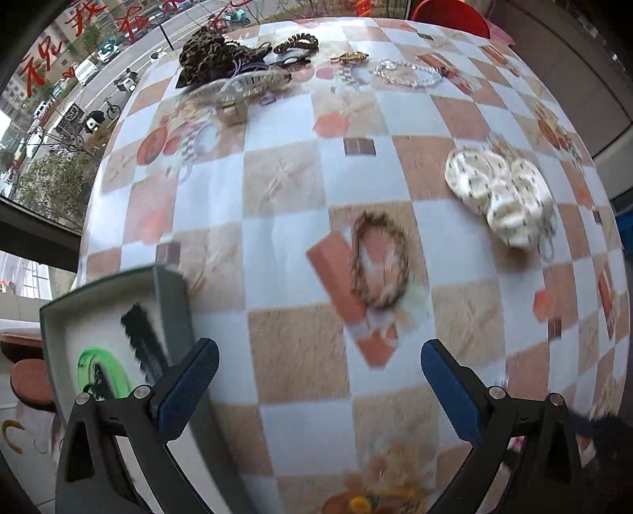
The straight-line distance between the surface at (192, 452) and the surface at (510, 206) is 30 cm.
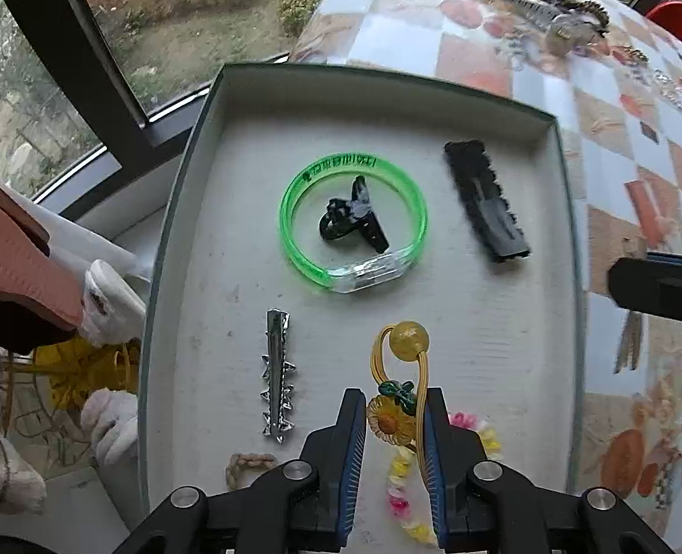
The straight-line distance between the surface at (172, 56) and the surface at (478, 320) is 166 cm.
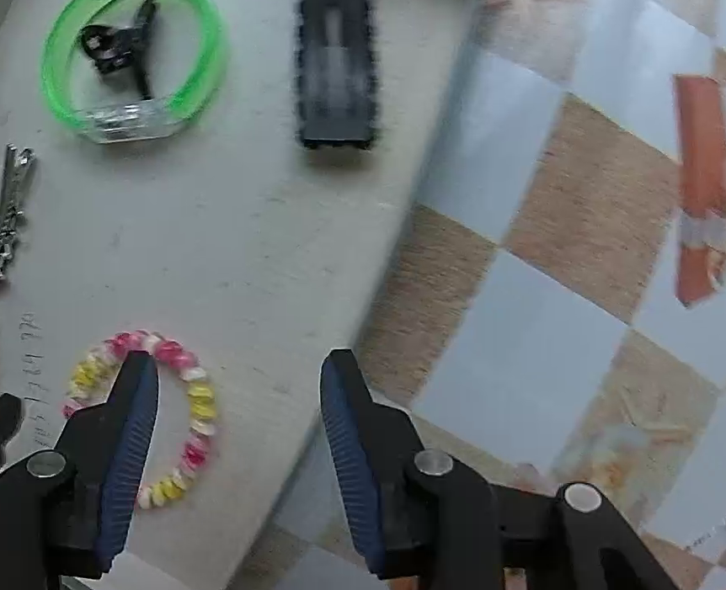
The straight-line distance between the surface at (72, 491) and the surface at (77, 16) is 19 cm.
